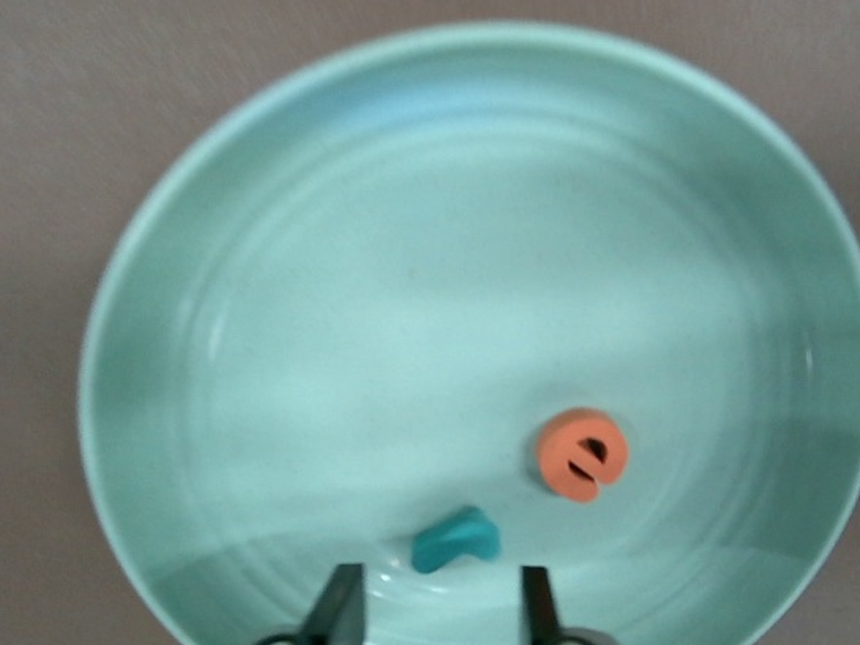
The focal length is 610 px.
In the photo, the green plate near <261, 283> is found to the left of the gripper.
